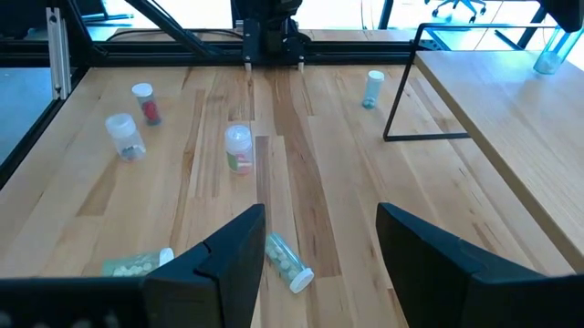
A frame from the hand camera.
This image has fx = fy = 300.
What's the left-right, up-down, front-back correction to get the jaws on the white cap seen at [305, 277] (centimetres)? Number only. Count right and down and forward as positive.

-0.4, +15.0, +13.8

